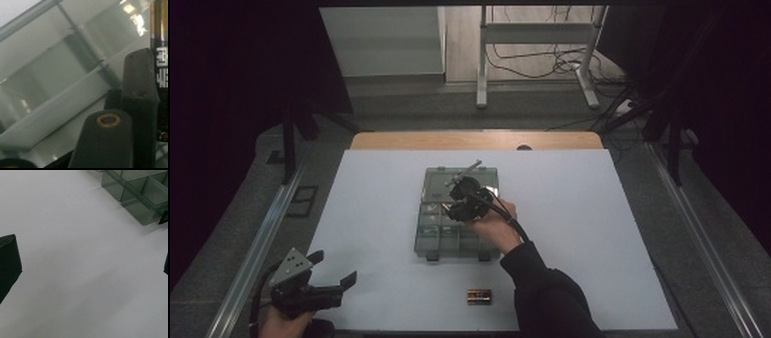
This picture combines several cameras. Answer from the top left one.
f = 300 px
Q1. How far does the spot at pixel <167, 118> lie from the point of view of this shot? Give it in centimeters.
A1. Approximately 9 centimeters

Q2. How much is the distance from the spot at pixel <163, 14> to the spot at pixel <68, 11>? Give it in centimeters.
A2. Approximately 9 centimeters

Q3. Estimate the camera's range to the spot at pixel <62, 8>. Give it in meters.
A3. Approximately 0.16 meters

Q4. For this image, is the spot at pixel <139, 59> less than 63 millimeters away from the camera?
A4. No

